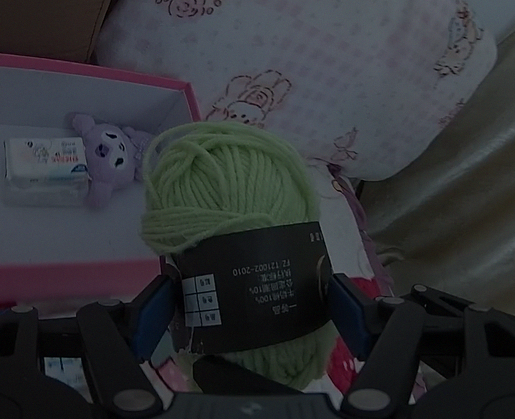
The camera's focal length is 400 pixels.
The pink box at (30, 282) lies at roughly 10.7 inches from the camera.
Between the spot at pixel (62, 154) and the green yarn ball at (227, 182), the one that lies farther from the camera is the spot at pixel (62, 154).
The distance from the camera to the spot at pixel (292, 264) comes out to 5.4 inches.
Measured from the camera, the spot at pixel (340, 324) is 5.0 inches away.
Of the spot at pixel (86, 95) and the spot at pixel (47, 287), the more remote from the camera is the spot at pixel (86, 95).
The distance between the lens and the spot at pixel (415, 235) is 37.6 inches.
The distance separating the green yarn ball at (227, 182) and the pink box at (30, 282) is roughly 8.7 inches.
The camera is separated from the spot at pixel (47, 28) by 12.6 inches.
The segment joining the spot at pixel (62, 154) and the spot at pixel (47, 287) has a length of 5.3 inches.
